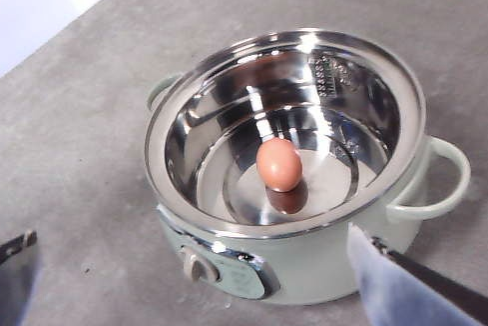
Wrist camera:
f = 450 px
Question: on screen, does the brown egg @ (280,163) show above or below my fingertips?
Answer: above

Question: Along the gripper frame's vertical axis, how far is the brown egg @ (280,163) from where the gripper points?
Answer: 0.082 metres down

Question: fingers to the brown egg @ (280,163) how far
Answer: 0.287 metres

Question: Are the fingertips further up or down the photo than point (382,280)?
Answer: up

